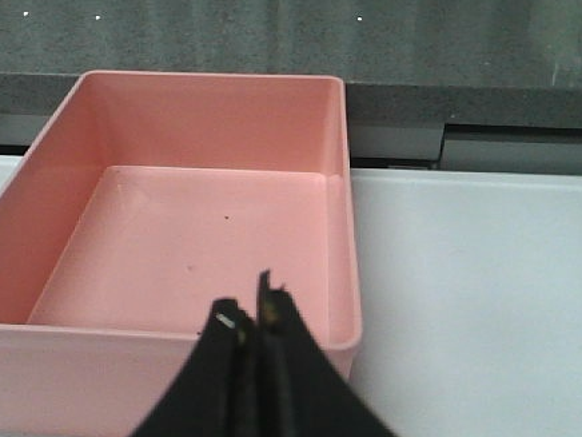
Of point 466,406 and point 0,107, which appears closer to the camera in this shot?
point 466,406

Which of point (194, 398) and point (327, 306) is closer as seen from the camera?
point (194, 398)

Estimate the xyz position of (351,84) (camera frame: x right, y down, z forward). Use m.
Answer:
(0.056, -0.124, 0.609)

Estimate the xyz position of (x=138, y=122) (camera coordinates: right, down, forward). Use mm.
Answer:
(-145, -91, 612)

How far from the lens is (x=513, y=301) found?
20.45 inches

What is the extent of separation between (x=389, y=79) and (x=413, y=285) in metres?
0.199

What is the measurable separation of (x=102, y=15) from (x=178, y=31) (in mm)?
102

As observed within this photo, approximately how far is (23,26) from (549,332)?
59.2cm

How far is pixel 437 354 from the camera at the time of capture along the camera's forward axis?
1.558 feet

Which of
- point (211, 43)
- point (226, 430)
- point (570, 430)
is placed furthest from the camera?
point (211, 43)

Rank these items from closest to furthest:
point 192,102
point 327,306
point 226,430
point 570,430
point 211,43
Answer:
point 226,430
point 570,430
point 327,306
point 192,102
point 211,43

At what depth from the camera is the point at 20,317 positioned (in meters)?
0.471

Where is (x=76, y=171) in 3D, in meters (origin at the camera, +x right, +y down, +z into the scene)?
(-0.188, -0.041, 0.564)

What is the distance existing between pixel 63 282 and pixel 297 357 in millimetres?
457

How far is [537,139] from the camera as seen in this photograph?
0.646 meters

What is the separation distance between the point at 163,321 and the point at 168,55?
289 millimetres

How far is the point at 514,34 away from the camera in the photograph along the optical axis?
0.705 metres

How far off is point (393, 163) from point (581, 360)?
0.264 m

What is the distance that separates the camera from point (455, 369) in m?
0.465

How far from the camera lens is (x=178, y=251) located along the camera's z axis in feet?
1.783

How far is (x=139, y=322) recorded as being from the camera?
48.0cm

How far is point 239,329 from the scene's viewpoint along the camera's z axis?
10.0 cm

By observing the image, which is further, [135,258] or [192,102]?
[192,102]
